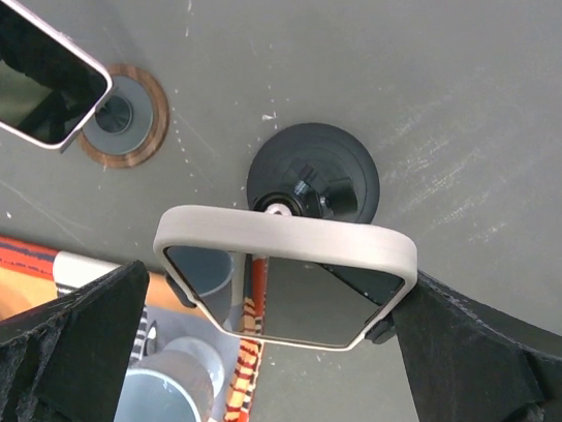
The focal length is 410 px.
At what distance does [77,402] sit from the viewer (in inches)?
3.73

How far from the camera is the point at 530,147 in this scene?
0.328 m

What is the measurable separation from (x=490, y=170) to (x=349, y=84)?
5.37 inches

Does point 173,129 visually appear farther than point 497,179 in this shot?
Yes

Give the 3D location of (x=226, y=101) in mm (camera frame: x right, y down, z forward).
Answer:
(-48, -97, 359)

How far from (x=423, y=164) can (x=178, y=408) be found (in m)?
0.266

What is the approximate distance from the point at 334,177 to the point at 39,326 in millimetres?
272

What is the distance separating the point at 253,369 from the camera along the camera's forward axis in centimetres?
36.1

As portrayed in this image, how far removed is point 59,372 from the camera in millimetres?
87

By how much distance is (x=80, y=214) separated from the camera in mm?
383

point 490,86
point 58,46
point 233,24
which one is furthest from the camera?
point 233,24

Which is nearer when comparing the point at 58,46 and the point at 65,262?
the point at 58,46

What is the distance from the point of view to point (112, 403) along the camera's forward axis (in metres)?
0.115

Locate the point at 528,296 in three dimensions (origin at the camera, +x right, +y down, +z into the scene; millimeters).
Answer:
(206, 71, 334)

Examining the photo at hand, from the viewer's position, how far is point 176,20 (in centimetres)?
36.1

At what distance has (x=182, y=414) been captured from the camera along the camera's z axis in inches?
10.89

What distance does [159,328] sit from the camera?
0.373 meters

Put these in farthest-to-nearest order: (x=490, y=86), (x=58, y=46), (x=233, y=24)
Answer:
(x=233, y=24) > (x=490, y=86) > (x=58, y=46)

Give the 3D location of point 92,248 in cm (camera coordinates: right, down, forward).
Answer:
(-18.0, 3.6, 38.3)

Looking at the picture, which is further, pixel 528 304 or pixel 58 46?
pixel 528 304

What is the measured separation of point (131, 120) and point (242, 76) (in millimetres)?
106

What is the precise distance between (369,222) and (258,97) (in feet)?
0.474

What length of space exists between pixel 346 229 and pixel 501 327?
42mm
